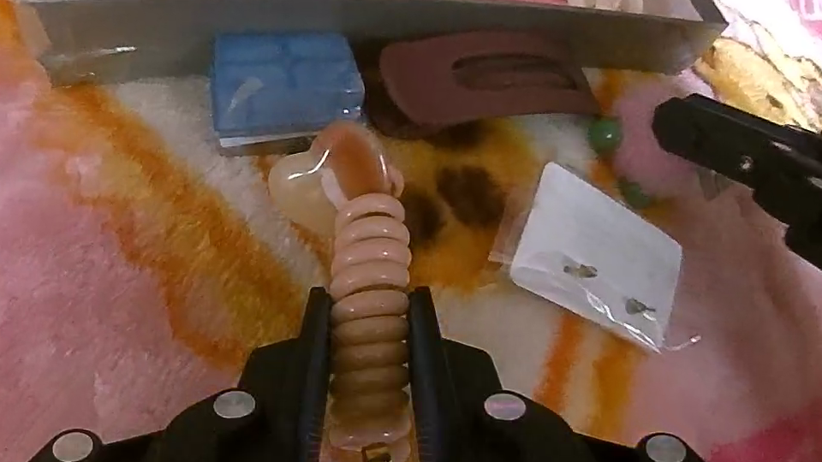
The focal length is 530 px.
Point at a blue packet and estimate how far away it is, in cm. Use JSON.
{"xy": [283, 94], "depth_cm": 14.4}
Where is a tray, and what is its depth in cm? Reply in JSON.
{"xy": [367, 28], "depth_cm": 16.1}
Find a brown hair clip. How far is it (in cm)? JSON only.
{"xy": [482, 80], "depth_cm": 16.8}
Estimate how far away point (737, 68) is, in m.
0.259
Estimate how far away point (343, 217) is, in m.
0.127
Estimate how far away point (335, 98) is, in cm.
14.8
